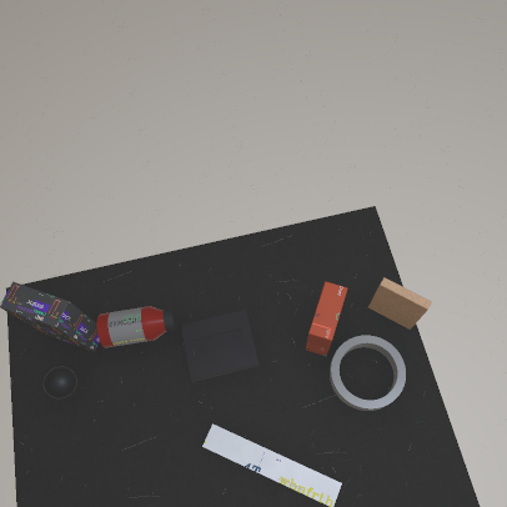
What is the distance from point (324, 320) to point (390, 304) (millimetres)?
Around 103 mm
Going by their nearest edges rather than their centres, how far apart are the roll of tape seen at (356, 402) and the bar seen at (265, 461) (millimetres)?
Around 94 mm
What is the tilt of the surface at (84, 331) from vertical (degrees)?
Around 0 deg
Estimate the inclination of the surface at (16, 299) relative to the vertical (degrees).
Around 90 deg
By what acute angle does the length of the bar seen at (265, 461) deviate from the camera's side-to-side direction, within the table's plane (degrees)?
Around 24 deg
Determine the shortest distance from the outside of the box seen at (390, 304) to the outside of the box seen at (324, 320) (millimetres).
Around 39 mm
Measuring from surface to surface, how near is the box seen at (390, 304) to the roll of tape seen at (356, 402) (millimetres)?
Around 38 mm
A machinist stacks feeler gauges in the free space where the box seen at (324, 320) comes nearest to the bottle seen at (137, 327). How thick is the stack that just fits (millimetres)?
Around 180 mm
